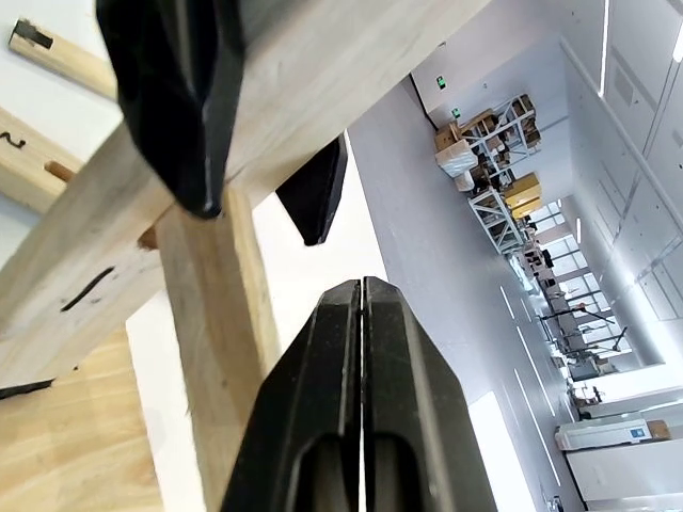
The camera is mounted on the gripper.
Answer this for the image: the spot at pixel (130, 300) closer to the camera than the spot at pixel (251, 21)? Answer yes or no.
No.
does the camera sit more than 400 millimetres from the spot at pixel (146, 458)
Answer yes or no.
No.
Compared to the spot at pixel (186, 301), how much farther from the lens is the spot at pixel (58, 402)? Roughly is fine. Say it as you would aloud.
Fifty-nine millimetres.
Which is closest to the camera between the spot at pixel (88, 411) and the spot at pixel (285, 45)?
The spot at pixel (285, 45).
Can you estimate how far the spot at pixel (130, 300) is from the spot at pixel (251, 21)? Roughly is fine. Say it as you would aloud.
One hundred fifteen millimetres.
